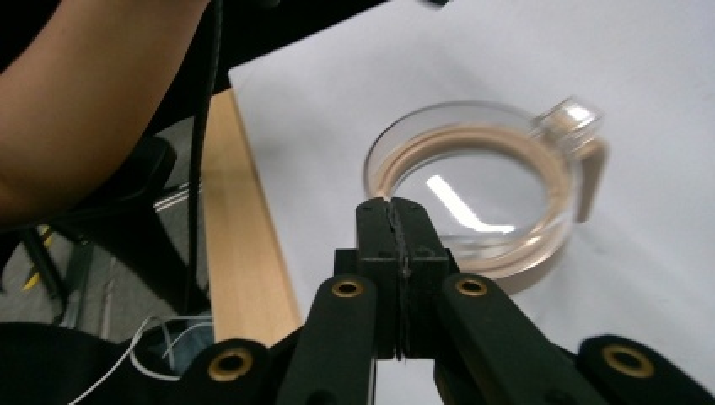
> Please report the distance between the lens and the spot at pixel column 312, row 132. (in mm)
about 336 millimeters
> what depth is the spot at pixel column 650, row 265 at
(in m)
about 0.199 meters
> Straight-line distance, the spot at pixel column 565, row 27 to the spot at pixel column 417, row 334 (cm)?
about 37.7 centimeters
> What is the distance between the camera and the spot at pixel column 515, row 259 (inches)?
about 4.8 inches
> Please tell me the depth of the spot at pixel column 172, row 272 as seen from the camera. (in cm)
about 36.9 centimeters
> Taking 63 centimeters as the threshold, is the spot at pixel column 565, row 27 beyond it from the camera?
nope
